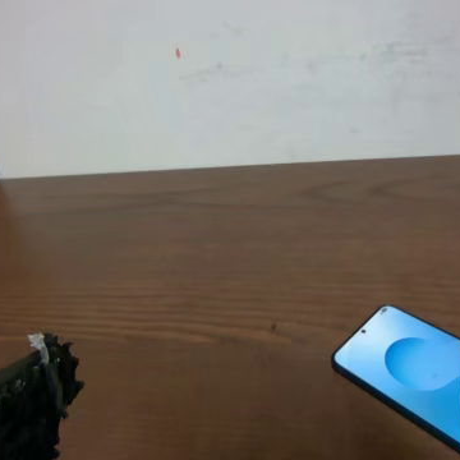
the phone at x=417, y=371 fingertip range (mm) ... 214
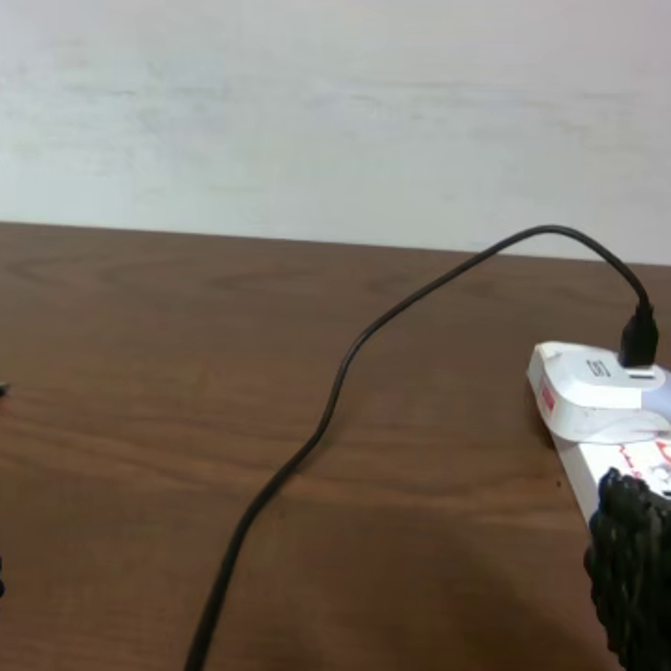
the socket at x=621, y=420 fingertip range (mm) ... 281
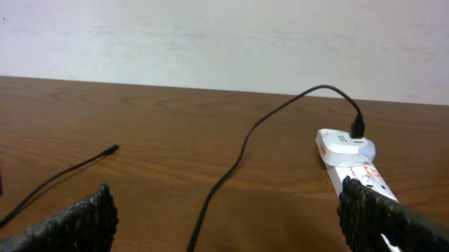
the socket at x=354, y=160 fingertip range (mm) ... 287
